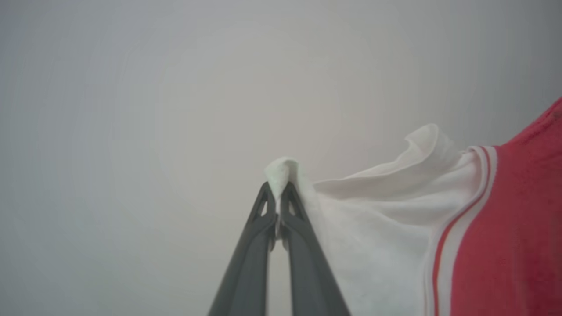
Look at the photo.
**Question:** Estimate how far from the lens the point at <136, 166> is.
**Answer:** It's 348mm away.

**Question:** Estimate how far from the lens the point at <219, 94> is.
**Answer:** It's 319mm away.

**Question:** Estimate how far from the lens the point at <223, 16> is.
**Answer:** It's 335mm away.

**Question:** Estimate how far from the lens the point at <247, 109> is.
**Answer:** It's 320mm away.

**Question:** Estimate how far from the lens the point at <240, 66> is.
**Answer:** It's 317mm away.

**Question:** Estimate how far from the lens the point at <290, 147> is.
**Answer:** It's 309mm away.

